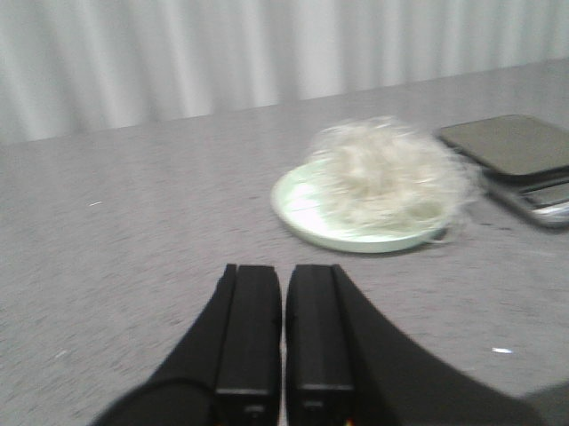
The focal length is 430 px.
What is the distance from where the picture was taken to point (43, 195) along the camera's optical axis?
0.552 m

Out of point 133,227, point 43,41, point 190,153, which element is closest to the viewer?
point 133,227

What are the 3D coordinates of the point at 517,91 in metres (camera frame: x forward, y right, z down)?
(0.763, 0.404, -0.177)

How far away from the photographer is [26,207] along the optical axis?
0.528 m

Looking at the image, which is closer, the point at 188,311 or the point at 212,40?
the point at 188,311

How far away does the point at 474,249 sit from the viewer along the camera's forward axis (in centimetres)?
38.7

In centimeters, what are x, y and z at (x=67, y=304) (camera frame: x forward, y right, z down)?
(36.7, -18.2, 9.3)

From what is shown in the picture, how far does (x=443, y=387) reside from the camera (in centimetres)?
6.5

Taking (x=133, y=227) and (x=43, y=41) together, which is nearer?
(x=133, y=227)

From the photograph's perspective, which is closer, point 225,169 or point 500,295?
point 500,295

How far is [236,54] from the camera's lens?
2.533 ft

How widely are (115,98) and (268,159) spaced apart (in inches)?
12.86

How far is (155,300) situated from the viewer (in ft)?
1.189

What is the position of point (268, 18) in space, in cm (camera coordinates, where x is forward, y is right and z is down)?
(75.6, -2.8, -30.3)

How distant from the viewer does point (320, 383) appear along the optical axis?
0.076m

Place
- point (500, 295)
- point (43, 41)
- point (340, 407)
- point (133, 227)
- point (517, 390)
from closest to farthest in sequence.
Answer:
point (340, 407) < point (517, 390) < point (500, 295) < point (133, 227) < point (43, 41)

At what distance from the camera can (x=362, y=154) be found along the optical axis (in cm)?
40.3

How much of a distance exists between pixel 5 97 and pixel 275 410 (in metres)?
0.802

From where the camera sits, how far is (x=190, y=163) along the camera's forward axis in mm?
605

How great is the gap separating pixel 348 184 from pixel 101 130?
52.5cm

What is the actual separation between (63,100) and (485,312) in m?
0.705

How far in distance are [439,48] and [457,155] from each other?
0.461 metres

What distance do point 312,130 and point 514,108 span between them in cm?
32.1
